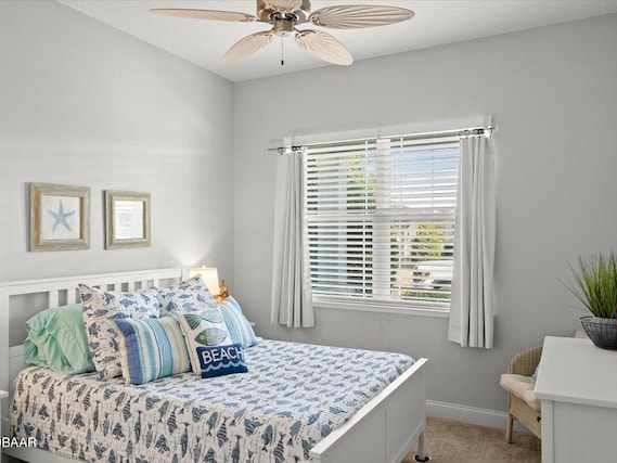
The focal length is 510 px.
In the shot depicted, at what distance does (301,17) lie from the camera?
7.73 feet

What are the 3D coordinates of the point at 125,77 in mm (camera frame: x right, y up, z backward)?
(-1321, 1110, -3622)

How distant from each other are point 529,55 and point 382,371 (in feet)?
7.98

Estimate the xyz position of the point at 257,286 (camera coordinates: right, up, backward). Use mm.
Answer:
(-473, -513, -4692)

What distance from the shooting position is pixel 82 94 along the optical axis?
3303 millimetres

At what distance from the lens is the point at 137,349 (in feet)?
8.57

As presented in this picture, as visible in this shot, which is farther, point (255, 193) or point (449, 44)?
point (255, 193)

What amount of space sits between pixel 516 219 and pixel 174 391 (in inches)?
102

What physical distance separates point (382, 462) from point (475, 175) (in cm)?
212

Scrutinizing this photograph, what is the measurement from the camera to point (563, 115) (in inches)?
138

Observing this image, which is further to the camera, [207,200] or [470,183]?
[207,200]

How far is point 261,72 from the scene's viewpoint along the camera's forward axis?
4479 mm

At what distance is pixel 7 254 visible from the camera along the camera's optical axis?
2840mm

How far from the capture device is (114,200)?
350cm

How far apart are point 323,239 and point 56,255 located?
213 cm

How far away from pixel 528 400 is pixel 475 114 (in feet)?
6.59

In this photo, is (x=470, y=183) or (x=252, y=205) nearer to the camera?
(x=470, y=183)

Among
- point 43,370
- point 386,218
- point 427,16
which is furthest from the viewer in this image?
point 386,218

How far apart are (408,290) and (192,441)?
229 cm

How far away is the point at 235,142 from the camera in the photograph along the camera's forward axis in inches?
188

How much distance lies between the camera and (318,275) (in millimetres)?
4422

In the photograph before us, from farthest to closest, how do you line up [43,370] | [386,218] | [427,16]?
[386,218] → [427,16] → [43,370]

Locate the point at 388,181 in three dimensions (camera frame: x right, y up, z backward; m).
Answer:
(0.64, 0.40, -4.09)
